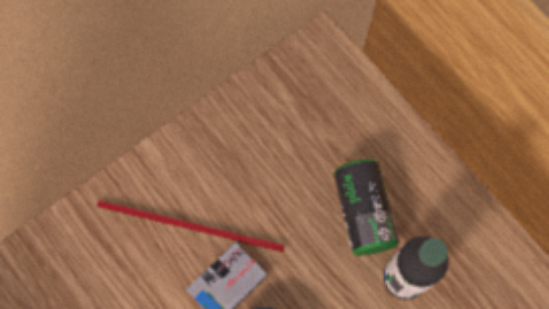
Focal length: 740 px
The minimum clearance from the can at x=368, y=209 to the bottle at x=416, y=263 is 1.0 centimeters.
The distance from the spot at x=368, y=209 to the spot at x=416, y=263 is 13.9 centimeters.
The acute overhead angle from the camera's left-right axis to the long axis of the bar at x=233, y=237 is 14°.
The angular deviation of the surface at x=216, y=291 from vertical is 90°.
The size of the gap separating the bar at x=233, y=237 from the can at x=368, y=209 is 8.8 centimeters.
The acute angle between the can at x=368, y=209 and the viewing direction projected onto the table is 12°.
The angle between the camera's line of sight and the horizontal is 72°.
